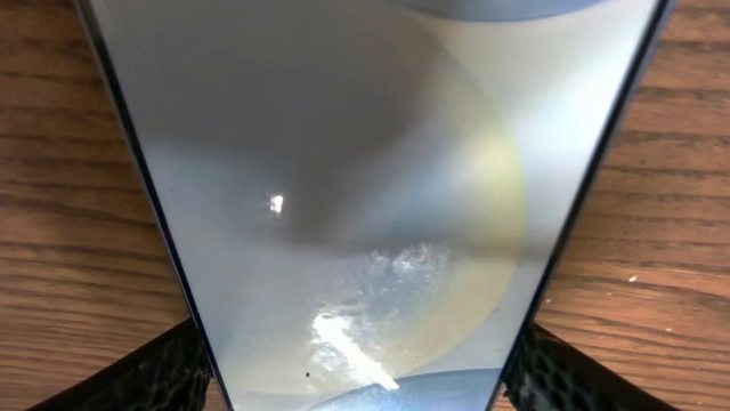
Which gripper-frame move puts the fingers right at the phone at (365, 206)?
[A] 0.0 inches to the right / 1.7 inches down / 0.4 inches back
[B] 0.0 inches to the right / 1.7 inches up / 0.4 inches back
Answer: [B] 0.0 inches to the right / 1.7 inches up / 0.4 inches back
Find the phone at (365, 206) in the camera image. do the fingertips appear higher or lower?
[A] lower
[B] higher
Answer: [A] lower
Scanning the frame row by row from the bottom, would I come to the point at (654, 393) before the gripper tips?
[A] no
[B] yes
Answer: [B] yes
